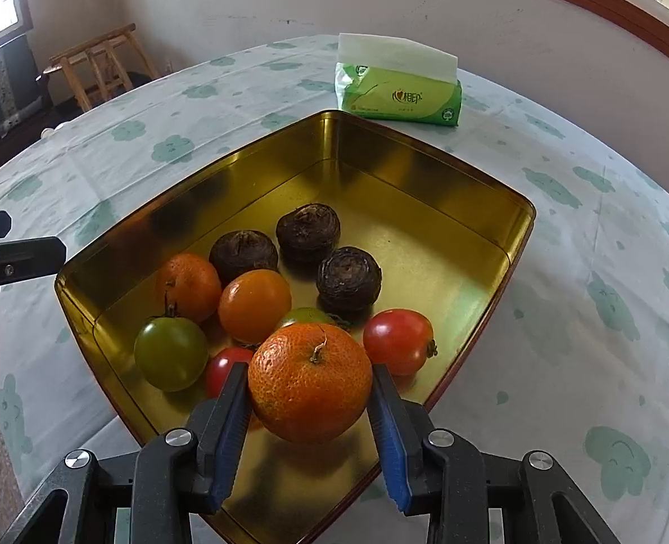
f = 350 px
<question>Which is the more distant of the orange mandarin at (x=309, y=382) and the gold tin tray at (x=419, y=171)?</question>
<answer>gold tin tray</answer>
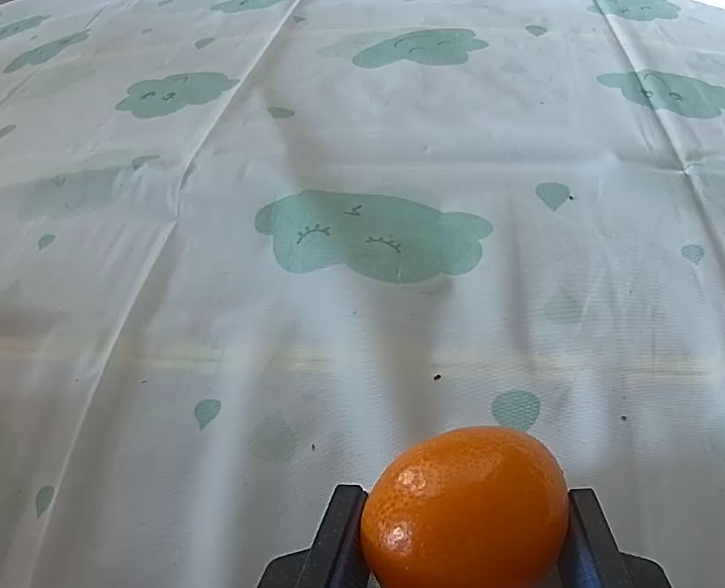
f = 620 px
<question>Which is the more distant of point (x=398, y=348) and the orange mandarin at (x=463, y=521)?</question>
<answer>point (x=398, y=348)</answer>
